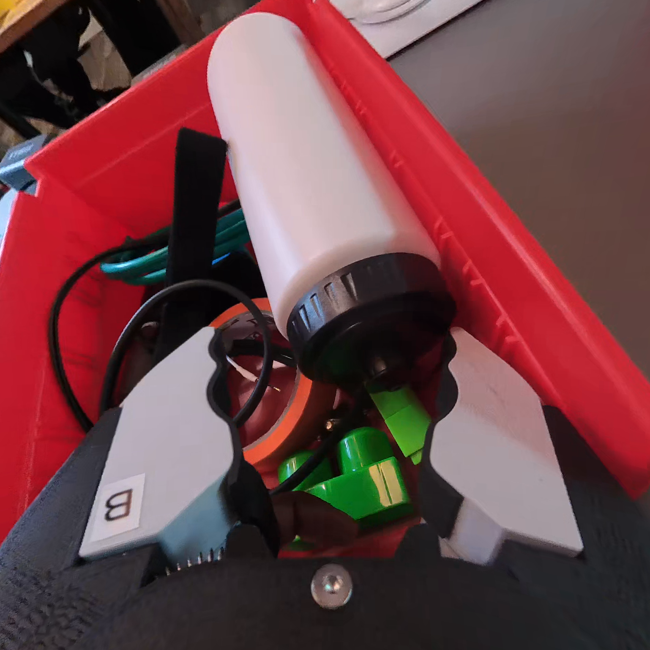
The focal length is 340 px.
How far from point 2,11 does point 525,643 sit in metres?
2.00

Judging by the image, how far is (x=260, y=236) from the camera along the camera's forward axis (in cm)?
14.1

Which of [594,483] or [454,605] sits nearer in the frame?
[454,605]

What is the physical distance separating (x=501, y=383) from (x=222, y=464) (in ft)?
0.24

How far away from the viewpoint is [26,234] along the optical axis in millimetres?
211

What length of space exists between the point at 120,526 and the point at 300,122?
15.2cm

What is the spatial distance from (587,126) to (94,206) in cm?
34.2

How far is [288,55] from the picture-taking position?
176 mm

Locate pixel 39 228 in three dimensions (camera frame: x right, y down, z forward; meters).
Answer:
(-0.175, -0.058, 0.222)

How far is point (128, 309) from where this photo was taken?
0.25m

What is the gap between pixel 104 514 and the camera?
6.1 cm

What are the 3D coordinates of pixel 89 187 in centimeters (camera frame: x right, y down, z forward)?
(-16.9, -9.7, 26.1)

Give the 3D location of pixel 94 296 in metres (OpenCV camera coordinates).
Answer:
(-0.149, -0.017, 0.229)

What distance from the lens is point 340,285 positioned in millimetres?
111

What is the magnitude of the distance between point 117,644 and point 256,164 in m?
0.15

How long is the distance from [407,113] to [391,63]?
0.832 feet

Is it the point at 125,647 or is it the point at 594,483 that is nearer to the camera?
the point at 125,647

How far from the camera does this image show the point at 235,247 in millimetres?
206

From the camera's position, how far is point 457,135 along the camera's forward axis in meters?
0.26

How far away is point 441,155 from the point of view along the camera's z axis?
4.46 inches
